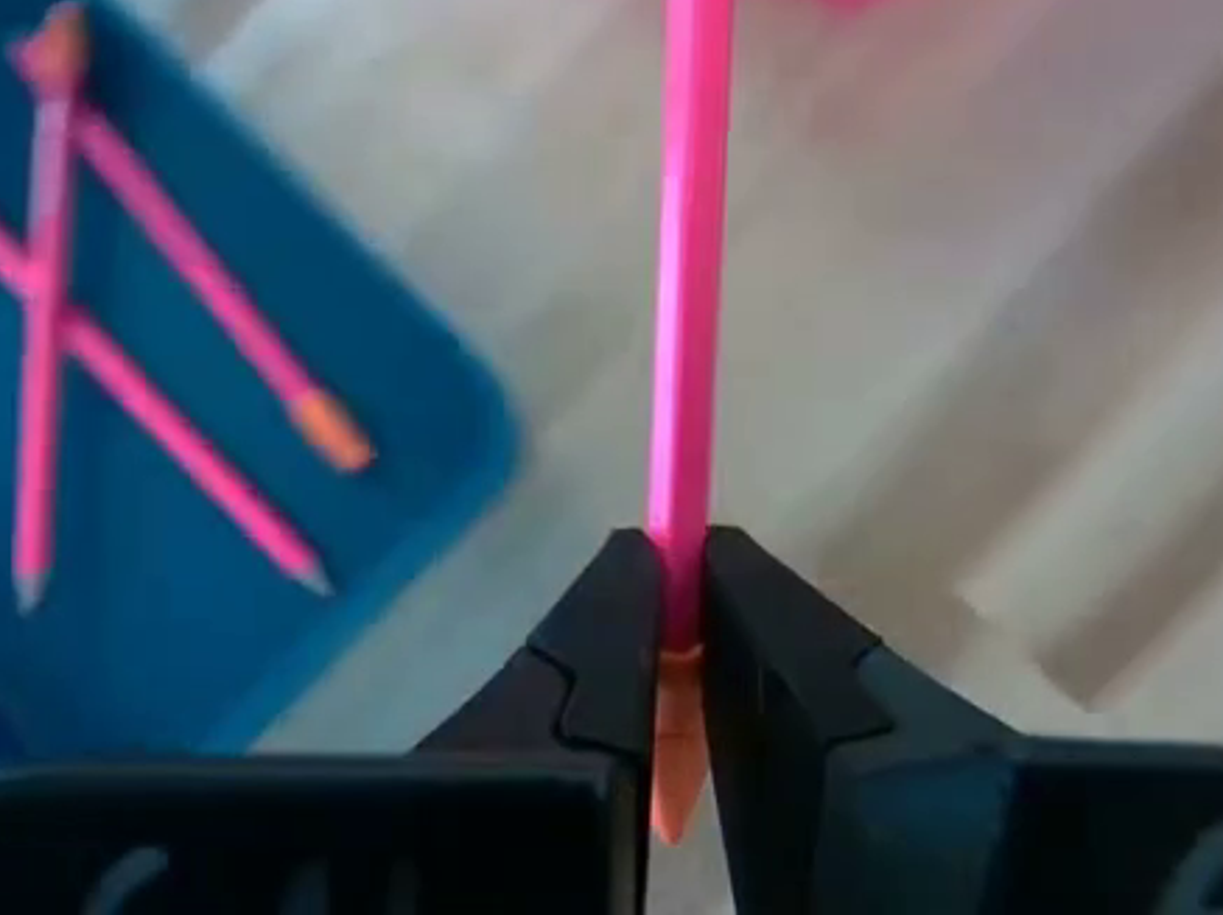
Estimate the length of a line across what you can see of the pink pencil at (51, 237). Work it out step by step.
Real span ~ 17.7 cm
Endpoints: (43, 592), (57, 7)
Span in the image = sqrt((57 - 43)**2 + (592 - 7)**2) = 585 px
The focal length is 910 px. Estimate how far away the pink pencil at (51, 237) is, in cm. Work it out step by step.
Depth = focal length * real span / span in the image = 910 * 17.7 / 585 = 27.5 cm
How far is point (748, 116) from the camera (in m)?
0.256
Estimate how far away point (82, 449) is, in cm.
26.9
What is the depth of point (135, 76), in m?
0.280
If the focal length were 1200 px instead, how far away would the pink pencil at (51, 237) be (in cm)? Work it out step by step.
Depth = focal length * real span / span in the image = 1200 * 17.7 / 585 = 36.3 cm
